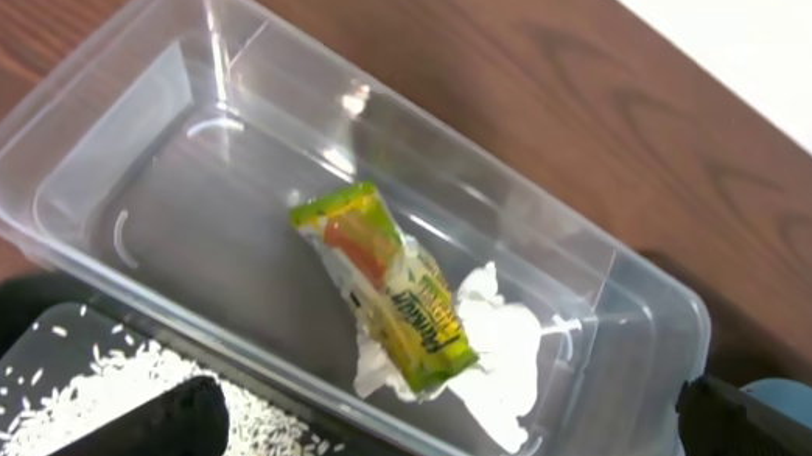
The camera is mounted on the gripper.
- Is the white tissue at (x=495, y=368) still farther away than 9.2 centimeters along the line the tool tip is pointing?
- Yes
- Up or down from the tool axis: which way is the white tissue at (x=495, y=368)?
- Move down.
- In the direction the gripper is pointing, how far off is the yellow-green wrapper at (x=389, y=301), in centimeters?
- About 16.3 centimeters, forward only.
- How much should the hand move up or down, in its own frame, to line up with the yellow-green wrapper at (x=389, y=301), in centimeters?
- Shift 9.0 centimeters down.
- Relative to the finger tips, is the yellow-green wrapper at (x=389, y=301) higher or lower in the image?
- In the image, the yellow-green wrapper at (x=389, y=301) appears higher than the finger tips.
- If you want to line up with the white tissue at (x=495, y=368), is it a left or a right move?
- Looks like right.
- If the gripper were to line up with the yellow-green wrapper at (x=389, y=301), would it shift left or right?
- left
